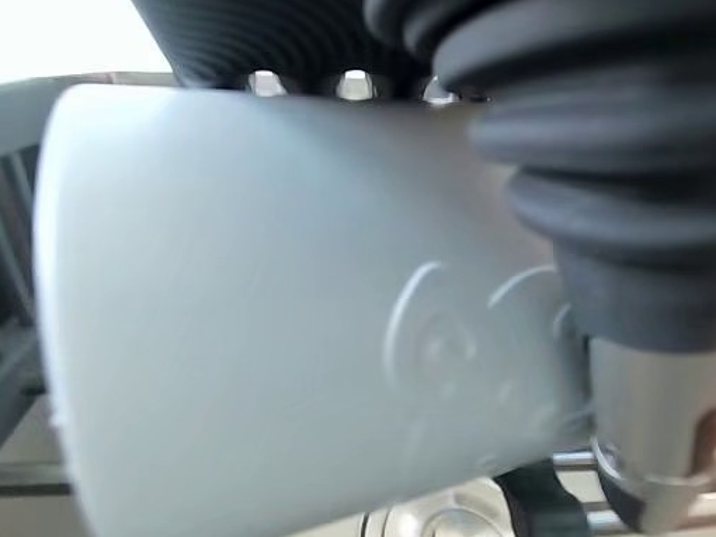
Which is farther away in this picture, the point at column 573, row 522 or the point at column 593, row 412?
The point at column 573, row 522

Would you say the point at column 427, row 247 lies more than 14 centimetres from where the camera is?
No

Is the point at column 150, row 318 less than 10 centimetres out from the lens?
Yes

